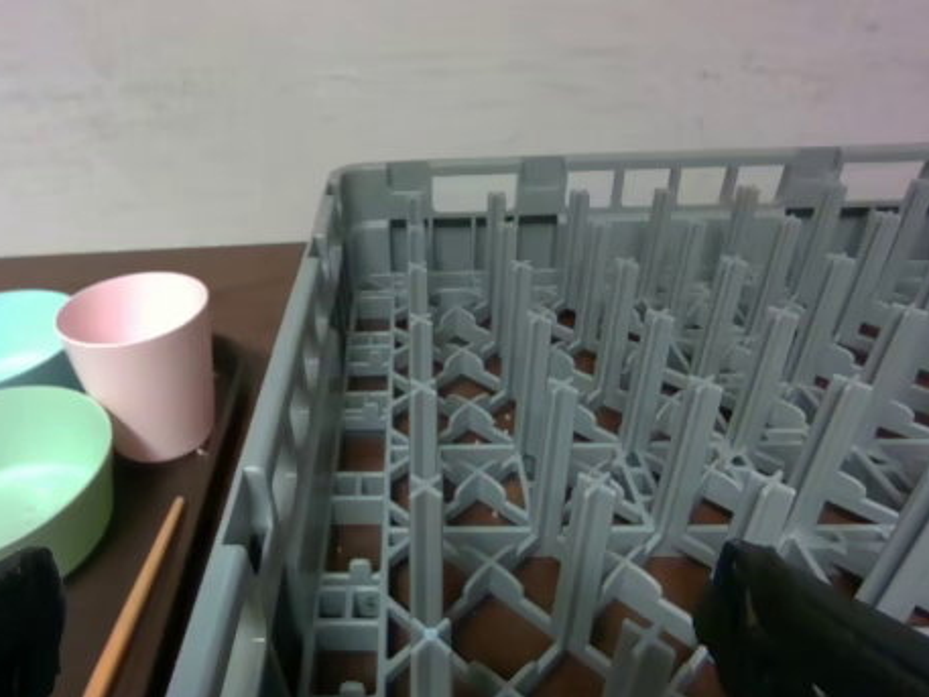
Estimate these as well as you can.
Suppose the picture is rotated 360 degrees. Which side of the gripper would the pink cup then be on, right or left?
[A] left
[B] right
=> [A]
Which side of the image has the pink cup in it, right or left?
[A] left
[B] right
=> [A]
